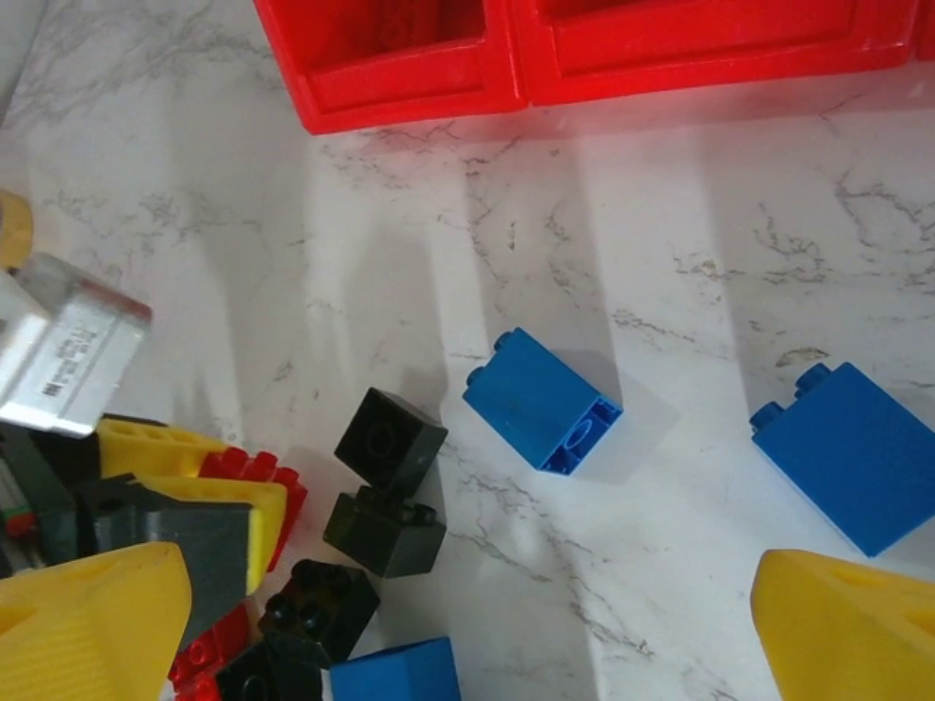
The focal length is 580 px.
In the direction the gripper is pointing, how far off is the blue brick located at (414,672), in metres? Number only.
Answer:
0.058
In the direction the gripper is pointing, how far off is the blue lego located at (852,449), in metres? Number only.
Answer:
0.052
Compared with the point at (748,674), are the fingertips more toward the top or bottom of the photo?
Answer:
top
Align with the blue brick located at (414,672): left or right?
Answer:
left
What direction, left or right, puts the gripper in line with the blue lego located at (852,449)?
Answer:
right
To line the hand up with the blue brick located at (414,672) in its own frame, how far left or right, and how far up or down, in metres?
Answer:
0.019 left and 0.102 down
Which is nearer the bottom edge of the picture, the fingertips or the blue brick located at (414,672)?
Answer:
the blue brick located at (414,672)
